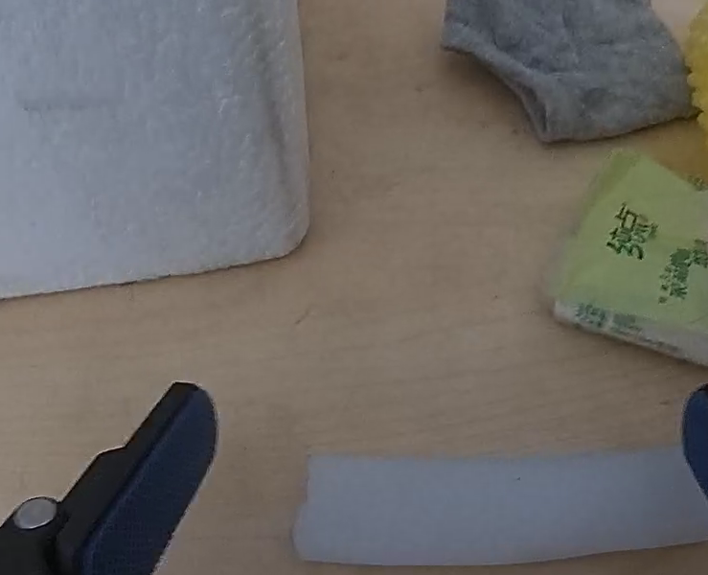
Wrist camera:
Of the pair point (644, 148) and point (510, 342), the one farther out is point (644, 148).
The distance between the lens and point (457, 324) is 143 millimeters.
The depth of point (477, 448) is 126 millimeters.
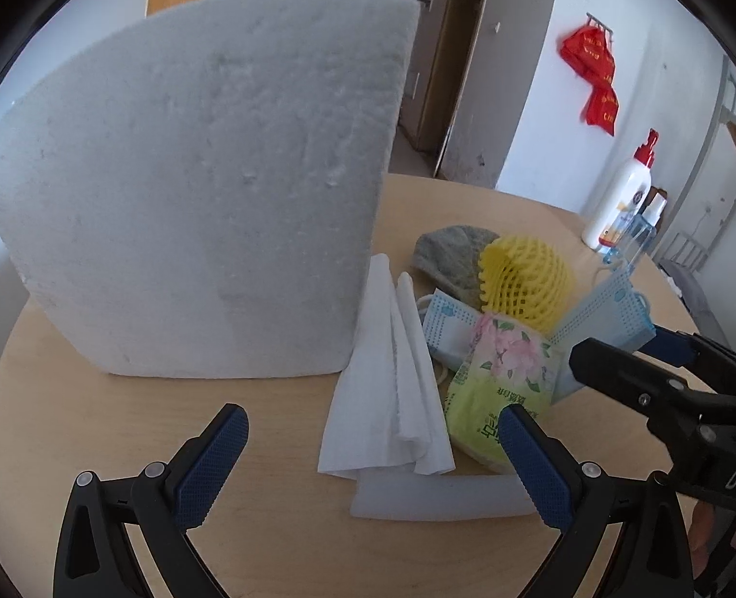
Of the pair point (296, 166) and point (494, 144), the one farther out is point (494, 144).
The distance between the lens and point (415, 285) is 208 millimeters.
The depth of point (213, 441) is 76 millimeters.
